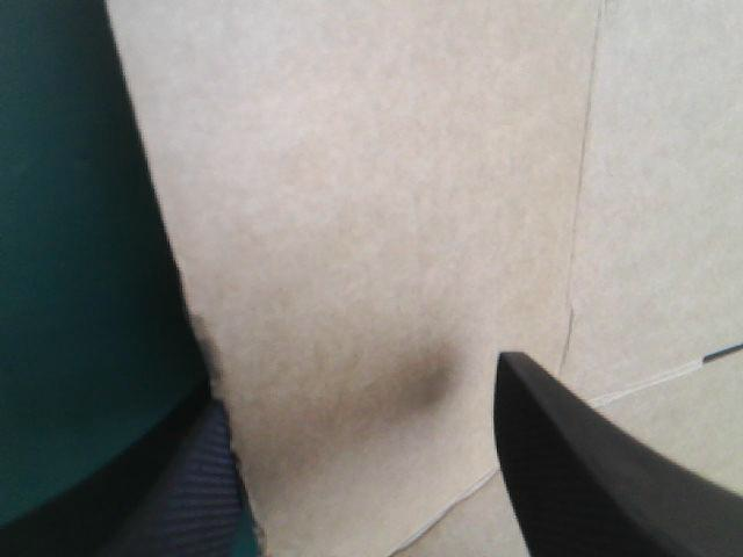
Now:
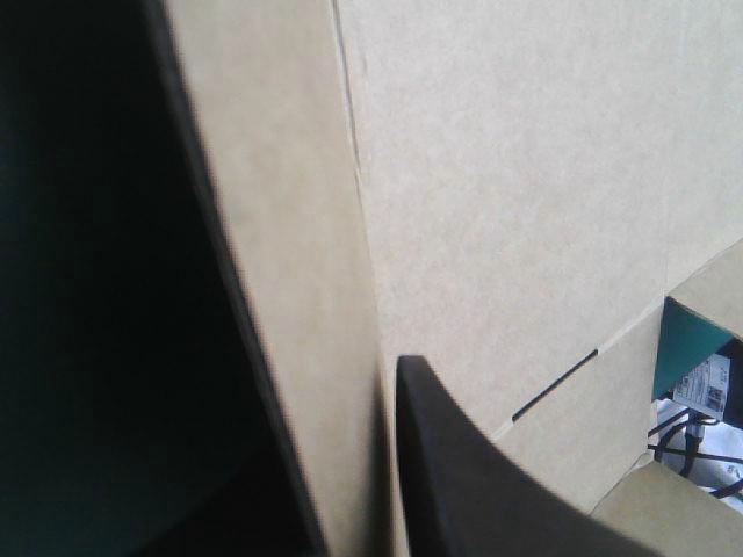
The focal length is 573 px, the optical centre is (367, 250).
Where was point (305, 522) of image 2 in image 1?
on the gripper
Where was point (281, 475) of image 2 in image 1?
on the gripper
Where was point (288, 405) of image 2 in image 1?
moved
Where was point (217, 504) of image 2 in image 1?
on the gripper
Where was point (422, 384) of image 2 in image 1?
on the gripper
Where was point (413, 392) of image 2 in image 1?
on the gripper
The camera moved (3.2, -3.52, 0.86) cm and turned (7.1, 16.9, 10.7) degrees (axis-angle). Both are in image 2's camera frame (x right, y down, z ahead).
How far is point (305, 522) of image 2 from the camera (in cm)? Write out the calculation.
In image 1: it moves with the camera, so can't triangulate
Depth ≈ 6.5 cm
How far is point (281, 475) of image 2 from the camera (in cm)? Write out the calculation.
In image 1: it moves with the camera, so can't triangulate
Depth ≈ 7.6 cm
